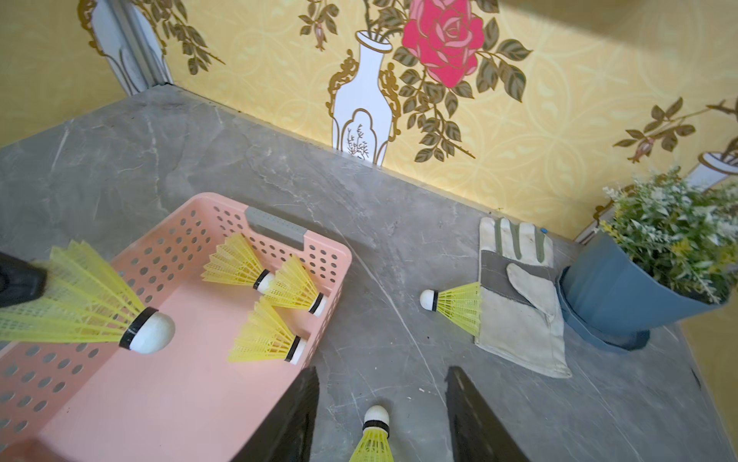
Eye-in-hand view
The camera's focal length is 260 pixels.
Which way, left or right, would the shuttlecock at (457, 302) travel in the picture if someone kicked it straight at the potted plant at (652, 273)? Answer: Right.
Could the gripper sweep through the whole left half of the photo and hit the potted plant? Answer: No.
Which vertical rule-of-thirds line is the pink box at (108, 403) nearer to: right or left? Answer: Left.
If the plant pot at (616, 299) slid sideways at a constant speed, which way, left or right, would get it out of the photo later? Answer: Left.
